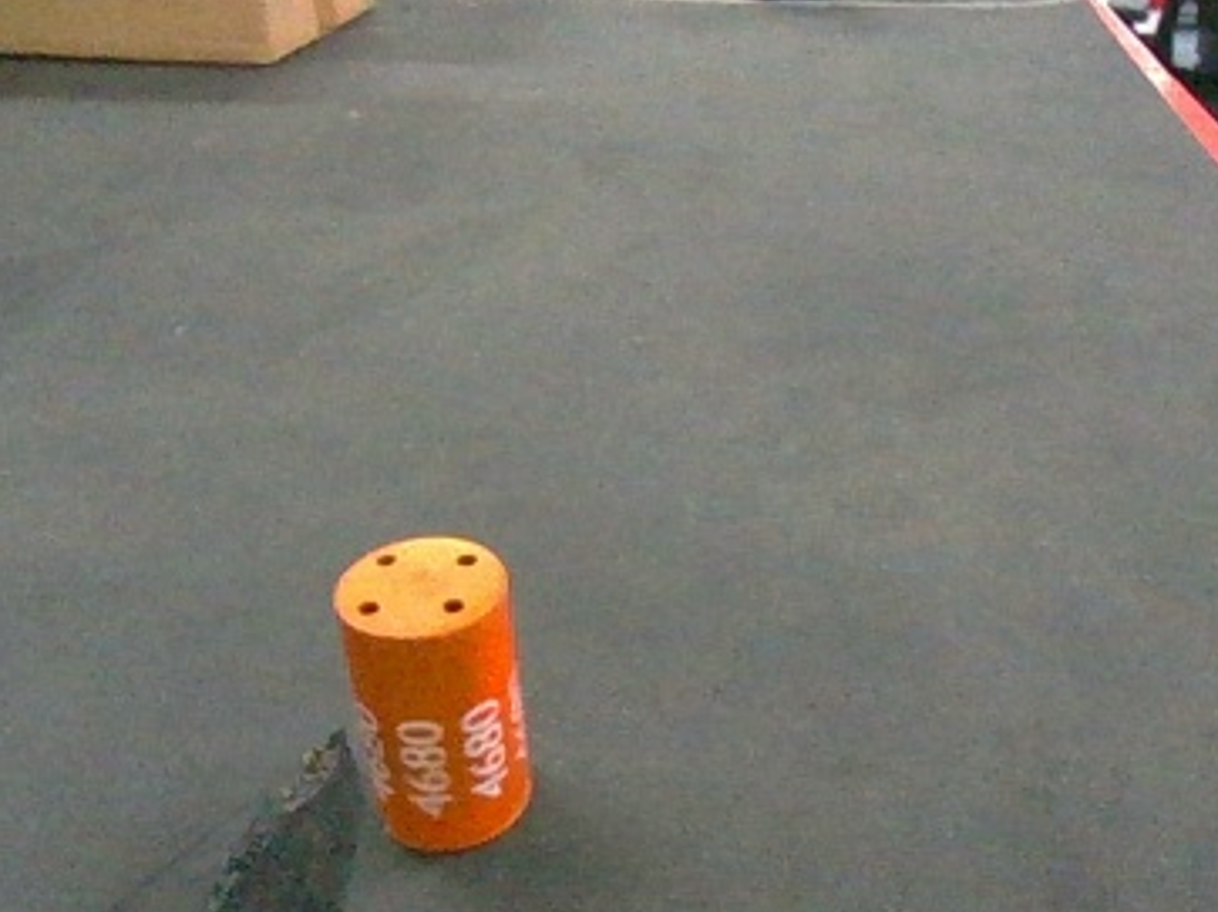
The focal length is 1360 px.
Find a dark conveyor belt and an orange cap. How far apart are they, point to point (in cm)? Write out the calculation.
Dark conveyor belt: pixel (1044, 668), depth: about 46.8 cm
Orange cap: pixel (425, 600), depth: about 35.7 cm
Gap in the image plane: about 19.0 cm
Depth gap = 46.8 - 35.7 = 11.1 cm
Straight-line distance = sqrt(gap in the image plane^2 + depth gap^2) = sqrt(19.0^2 + 11.1^2) = 22.0 cm
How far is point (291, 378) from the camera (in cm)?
65.0
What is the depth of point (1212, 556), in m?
0.533
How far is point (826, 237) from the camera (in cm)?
84.1
